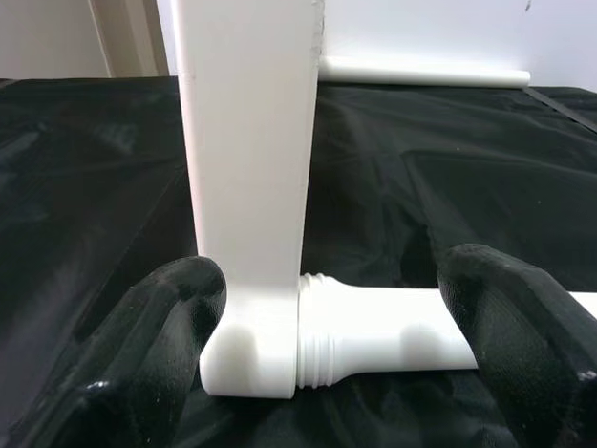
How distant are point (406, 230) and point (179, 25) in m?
0.218

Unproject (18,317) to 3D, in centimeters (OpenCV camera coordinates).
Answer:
(-15.0, 5.0, 20.7)

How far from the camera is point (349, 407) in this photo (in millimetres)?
163

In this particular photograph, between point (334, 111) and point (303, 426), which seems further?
point (334, 111)

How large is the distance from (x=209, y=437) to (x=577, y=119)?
56.6cm

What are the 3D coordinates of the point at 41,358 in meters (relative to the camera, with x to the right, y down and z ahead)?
(-0.124, 0.065, 0.186)

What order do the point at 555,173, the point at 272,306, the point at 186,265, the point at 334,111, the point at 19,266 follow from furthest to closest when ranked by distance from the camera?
the point at 334,111, the point at 555,173, the point at 19,266, the point at 272,306, the point at 186,265

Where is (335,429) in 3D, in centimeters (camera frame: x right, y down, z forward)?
(1.5, 8.3, 15.6)

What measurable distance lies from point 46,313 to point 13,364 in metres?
0.031

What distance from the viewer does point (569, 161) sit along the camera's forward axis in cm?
38.6

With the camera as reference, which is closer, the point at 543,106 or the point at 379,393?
the point at 379,393

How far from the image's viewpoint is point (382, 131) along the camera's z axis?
0.445 meters

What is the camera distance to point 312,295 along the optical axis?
0.164m

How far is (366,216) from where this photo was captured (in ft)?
0.960

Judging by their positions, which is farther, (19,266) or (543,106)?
(543,106)

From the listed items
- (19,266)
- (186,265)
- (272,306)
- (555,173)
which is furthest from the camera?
(555,173)

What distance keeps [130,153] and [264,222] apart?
30.5 cm

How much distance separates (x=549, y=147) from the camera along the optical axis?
1.365ft

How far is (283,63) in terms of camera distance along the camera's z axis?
98 mm

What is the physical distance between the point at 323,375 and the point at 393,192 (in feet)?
0.658

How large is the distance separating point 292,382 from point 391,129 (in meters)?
0.364

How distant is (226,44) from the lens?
0.312 feet

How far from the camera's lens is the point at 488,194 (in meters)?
0.322
